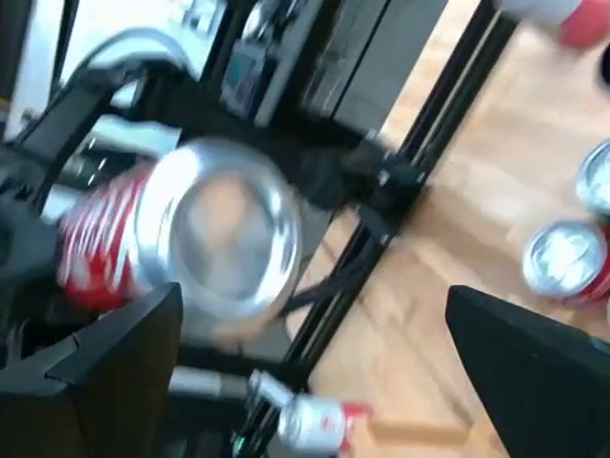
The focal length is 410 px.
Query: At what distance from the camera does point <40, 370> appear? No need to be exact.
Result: roughly 60 mm
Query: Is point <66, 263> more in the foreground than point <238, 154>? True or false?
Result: false
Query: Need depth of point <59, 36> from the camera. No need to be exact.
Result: roughly 2697 mm
